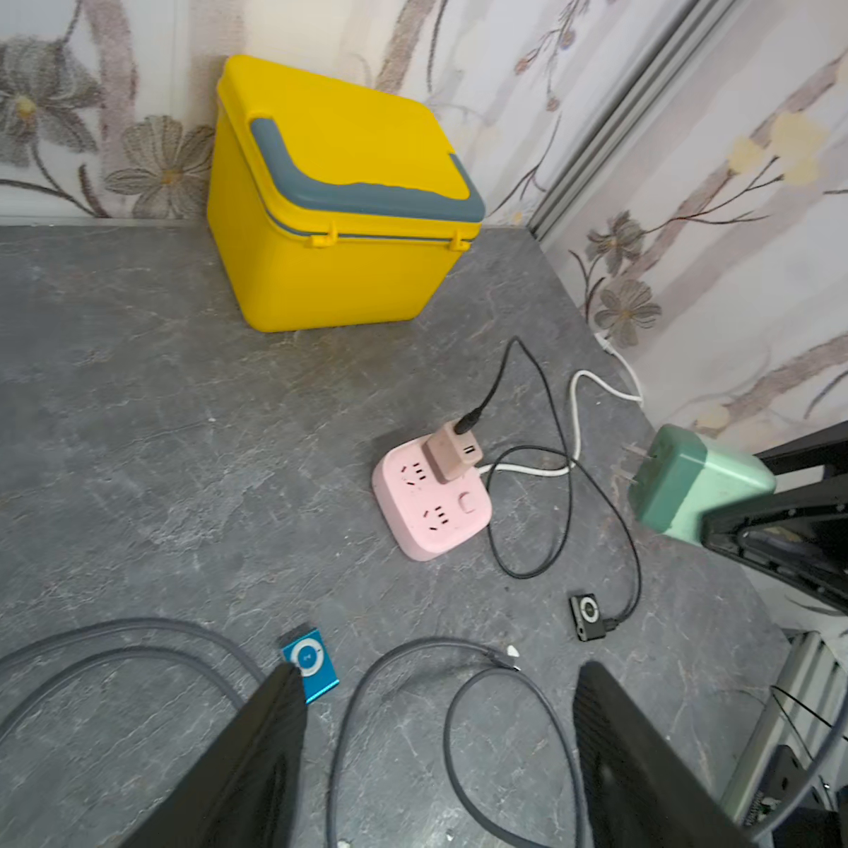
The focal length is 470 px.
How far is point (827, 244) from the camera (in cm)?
60.4
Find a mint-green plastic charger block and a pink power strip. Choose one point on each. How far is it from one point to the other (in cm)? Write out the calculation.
Mint-green plastic charger block: pixel (698, 475), depth ≈ 19.4 cm
Pink power strip: pixel (439, 514), depth ≈ 42.5 cm
Difference in the image plane ≈ 11.8 cm
Depth difference = 42.5 − 19.4 = 23.1 cm
Straight-line distance = √(difference in the image plane² + depth difference²) = √(11.8² + 23.1²) = 25.9 cm
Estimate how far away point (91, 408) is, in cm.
34.8
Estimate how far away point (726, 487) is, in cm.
19.5
